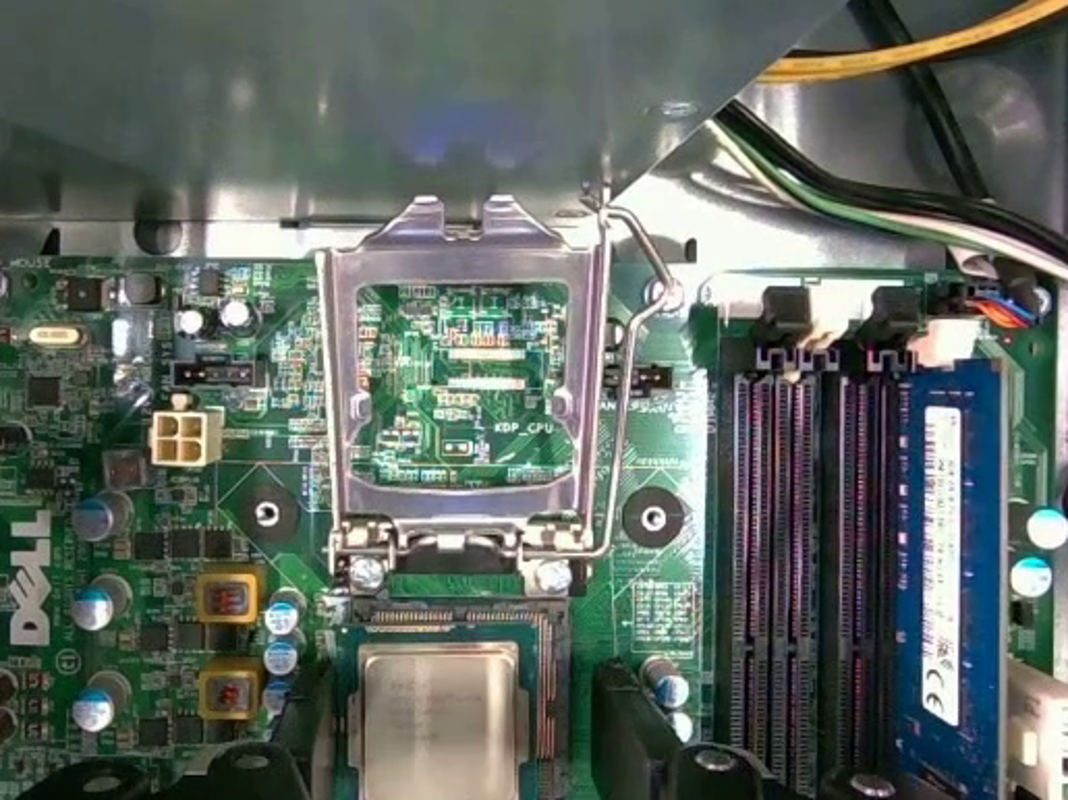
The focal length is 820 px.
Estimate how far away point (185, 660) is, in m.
0.160
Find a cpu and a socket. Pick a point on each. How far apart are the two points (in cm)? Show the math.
Cpu: at (440, 728), depth ≈ 15.4 cm
Socket: at (448, 622), depth ≈ 15.5 cm
Gap in the image plane ≈ 2.0 cm
Depth gap = 15.5 - 15.4 = 0.1 cm
Total distance = √(gap in the image plane² + depth gap²) = √(2.0² + 0.1²) = 2.0 cm
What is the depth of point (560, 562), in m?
0.157
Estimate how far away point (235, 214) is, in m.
0.159
